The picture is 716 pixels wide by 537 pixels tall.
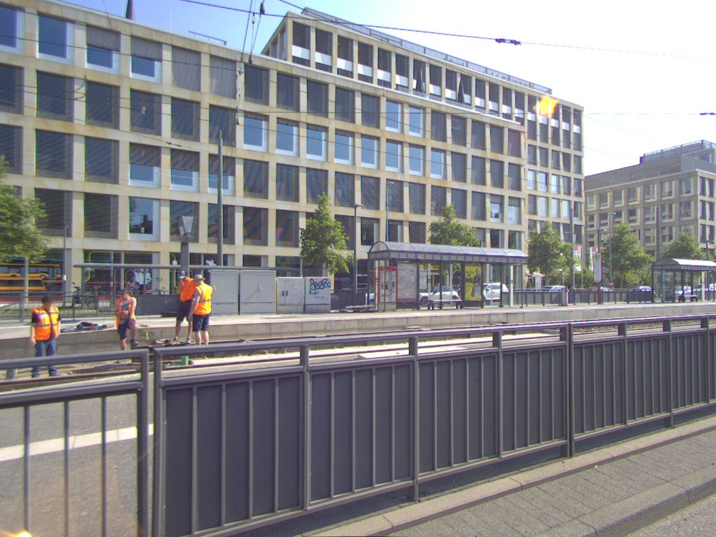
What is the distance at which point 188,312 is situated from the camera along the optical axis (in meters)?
10.4

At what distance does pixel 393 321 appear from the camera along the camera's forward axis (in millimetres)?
15404

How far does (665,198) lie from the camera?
74.4 meters

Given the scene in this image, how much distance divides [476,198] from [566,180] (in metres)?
33.5

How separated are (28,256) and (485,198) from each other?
134 feet

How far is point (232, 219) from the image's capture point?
34.9 m

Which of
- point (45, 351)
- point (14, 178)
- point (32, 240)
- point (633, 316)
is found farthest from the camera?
point (14, 178)

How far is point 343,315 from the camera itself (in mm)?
14419

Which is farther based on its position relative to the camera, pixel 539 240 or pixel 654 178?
pixel 654 178

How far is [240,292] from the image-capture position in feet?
56.0

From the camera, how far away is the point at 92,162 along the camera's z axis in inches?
1199

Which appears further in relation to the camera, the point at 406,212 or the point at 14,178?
the point at 406,212

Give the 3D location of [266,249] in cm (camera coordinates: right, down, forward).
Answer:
(-747, -151, 3601)

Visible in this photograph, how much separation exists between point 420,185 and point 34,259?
106 ft

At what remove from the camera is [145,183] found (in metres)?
31.7

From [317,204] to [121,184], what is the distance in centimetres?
1383

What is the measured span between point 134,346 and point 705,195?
8953 cm

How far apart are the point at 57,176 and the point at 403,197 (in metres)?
27.9

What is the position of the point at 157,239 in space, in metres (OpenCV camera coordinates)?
(-14.60, -2.06, 32.07)

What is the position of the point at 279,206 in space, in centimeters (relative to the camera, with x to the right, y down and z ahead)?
(-657, -494, 3693)

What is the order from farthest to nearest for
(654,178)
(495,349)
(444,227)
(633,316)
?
(654,178) > (444,227) > (633,316) > (495,349)

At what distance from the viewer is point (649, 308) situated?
2364cm

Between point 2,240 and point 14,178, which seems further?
point 14,178
